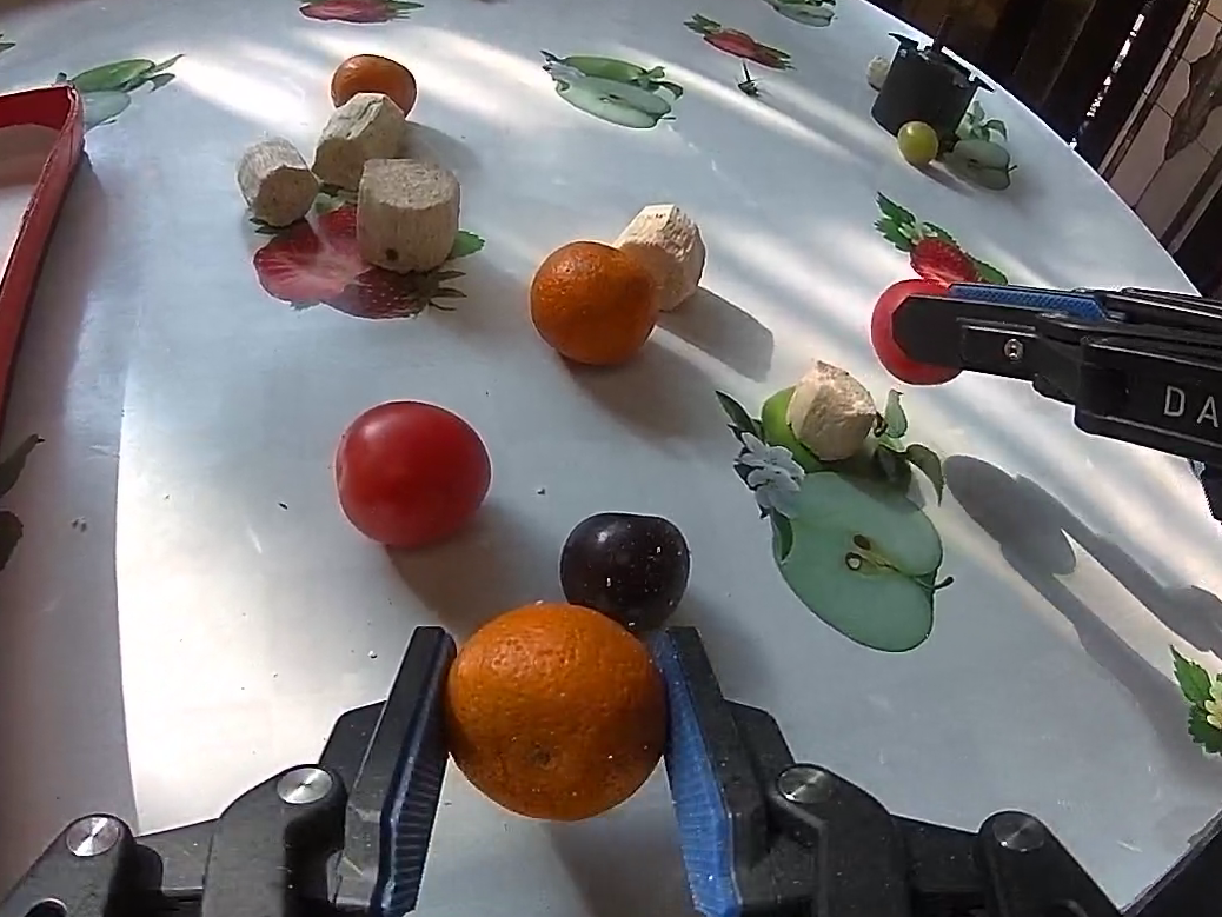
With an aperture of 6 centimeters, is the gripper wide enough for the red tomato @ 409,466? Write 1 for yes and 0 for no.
1
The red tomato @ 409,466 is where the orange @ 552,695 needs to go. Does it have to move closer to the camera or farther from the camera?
farther
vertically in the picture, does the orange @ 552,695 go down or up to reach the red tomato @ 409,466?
up
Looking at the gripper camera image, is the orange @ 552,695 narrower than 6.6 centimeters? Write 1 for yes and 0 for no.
1
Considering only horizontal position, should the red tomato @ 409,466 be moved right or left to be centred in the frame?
right
